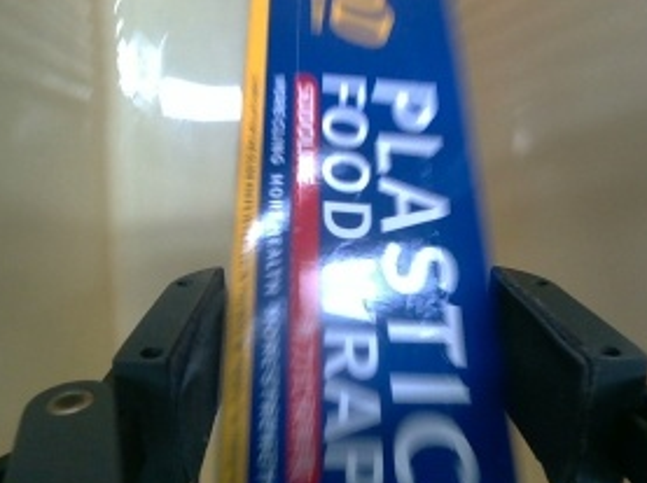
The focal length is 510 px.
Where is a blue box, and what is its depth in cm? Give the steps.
Position in the image: (374, 344)
Edges: (232, 273), (487, 273)
Apparent size = 487 - 232 = 255 px
Real size ~ 4.8 cm
Depth = focal length * real size / apparent size = 510 * 4.8 / 255 = 9.6 cm
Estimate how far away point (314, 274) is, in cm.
9.1
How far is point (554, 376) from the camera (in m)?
0.08
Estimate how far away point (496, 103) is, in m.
0.24
